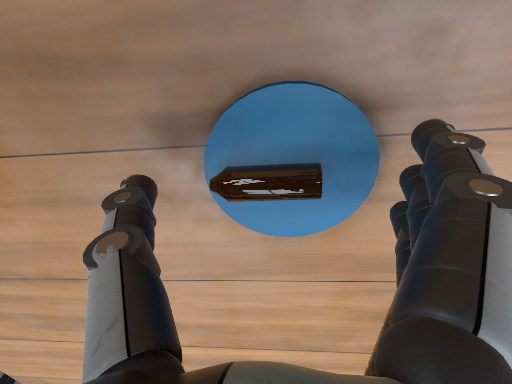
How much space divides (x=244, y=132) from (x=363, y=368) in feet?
1.158

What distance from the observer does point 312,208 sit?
0.171 meters

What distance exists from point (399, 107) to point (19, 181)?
268 mm

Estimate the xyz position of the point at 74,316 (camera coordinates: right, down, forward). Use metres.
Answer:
(-0.222, 0.153, 0.301)

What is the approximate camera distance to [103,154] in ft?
0.554

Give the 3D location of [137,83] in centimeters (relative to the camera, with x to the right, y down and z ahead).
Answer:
(-6.8, -6.2, 14.1)

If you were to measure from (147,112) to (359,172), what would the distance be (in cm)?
13.5

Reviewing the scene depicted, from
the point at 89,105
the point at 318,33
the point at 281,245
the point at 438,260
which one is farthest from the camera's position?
the point at 281,245

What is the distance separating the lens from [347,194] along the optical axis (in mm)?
163

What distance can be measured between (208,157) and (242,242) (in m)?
0.085

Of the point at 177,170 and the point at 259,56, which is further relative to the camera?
the point at 177,170

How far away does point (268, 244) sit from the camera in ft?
0.676

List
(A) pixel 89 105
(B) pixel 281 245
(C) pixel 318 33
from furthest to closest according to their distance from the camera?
1. (B) pixel 281 245
2. (A) pixel 89 105
3. (C) pixel 318 33

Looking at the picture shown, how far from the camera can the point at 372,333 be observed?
27.2 cm

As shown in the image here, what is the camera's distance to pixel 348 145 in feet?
0.471

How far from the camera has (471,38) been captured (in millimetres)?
117

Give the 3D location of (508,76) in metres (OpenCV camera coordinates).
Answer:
(0.128, -0.059, 0.125)

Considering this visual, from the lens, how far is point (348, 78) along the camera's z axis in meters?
0.131

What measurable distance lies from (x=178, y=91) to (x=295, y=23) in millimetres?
72

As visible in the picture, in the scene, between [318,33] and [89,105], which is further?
[89,105]

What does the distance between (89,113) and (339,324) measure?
0.296 metres

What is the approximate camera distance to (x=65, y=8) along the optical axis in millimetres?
123

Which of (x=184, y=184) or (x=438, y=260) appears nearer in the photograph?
(x=438, y=260)
